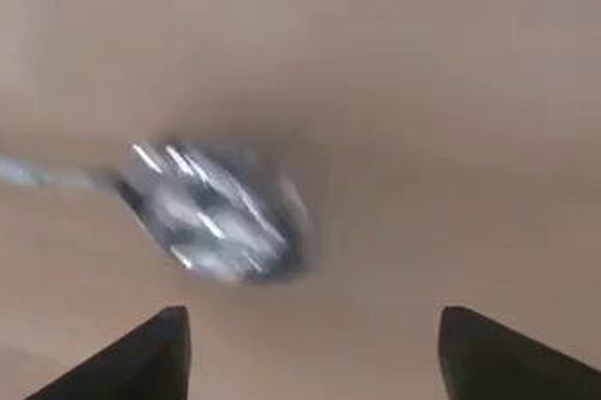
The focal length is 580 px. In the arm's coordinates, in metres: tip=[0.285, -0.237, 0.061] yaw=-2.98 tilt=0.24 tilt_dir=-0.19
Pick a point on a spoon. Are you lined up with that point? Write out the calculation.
Spoon: at (216, 206)
Spot straight below the gripper: (345, 234)
Offset right in the picture ≈ -0.035 m
Offset up in the picture ≈ 0.011 m
Picture right, in the arm's axes = (cos(yaw), sin(yaw)) = (cos(-2.98), sin(-2.98)) = (-0.987, -0.161)
Picture up, in the arm's axes = (-sin(yaw), cos(yaw)) = (0.161, -0.987)
Move = offset right · picture right + offset up · picture up = -0.035 · (-0.987, -0.161) + 0.011 · (0.161, -0.987) = (0.036, -0.005) m
Target = tip + move = (0.285, -0.237) + (0.036, -0.005) = (0.321, -0.242) m
Length of the move = √(0.036² + (-0.005)²) = 0.036 m
Lined up (within 0.02 m)? 0.036 ≥ 0.02, so no
